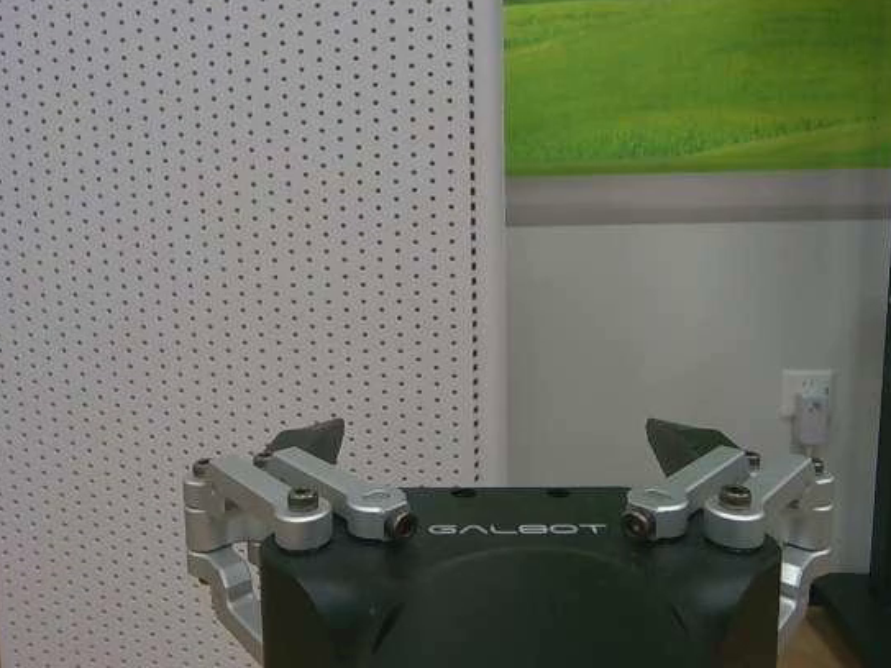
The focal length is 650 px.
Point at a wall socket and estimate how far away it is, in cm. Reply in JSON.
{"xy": [798, 381], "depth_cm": 109.1}
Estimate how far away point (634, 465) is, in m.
1.14
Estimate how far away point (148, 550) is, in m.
0.66
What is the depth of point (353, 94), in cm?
58.3
